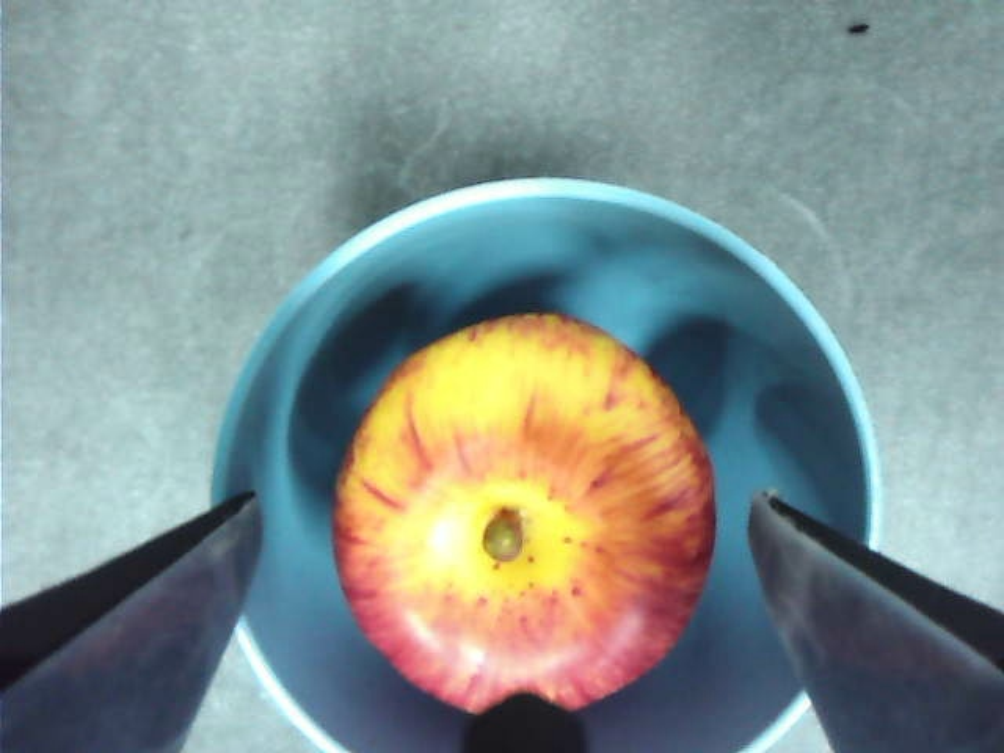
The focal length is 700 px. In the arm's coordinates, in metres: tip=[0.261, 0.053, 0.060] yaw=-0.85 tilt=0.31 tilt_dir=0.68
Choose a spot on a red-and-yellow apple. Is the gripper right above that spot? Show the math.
Red-and-yellow apple: at (526, 535)
Going straight down, the gripper lands at: (514, 510)
Gap right in the image ≈ 0.002 m
Gap up in the image ≈ -0.001 m
Image right, in the arm's axes = (cos(yaw), sin(yaw)) = (cos(-0.85), sin(-0.85)) = (0.660, -0.751)
Image up, in the arm's axes = (-sin(yaw), cos(yaw)) = (0.751, 0.660)
Move = gap right × image right + gap up × image up = 0.002 × (0.660, -0.751) + (-0.001) × (0.751, 0.660) = (0.001, -0.002) m
Target = tip + move = (0.261, 0.053) + (0.001, -0.002) = (0.262, 0.051) m
Length of the move = √(0.001² + (-0.002)²) = 0.002 m
Lined up (within 0.02 m)? 0.002 < 0.02, so yes
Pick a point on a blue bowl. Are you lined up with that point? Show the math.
Blue bowl: at (753, 394)
Going straight down, the gripper lands at: (514, 510)
Gap right in the image ≈ 0.053 m
Gap up in the image ≈ 0.021 m
Image right, in the arm's axes = (cos(yaw), sin(yaw)) = (cos(-0.85), sin(-0.85)) = (0.660, -0.751)
Image up, in the arm's axes = (-sin(yaw), cos(yaw)) = (0.751, 0.660)
Move = gap right × image right + gap up × image up = 0.053 × (0.660, -0.751) + 0.021 × (0.751, 0.660) = (0.051, -0.026) m
Target = tip + move = (0.261, 0.053) + (0.051, -0.026) = (0.312, 0.027) m
Length of the move = √(0.051² + (-0.026)²) = 0.057 m
Lined up (within 0.02 m)? 0.057 ≥ 0.02, so no
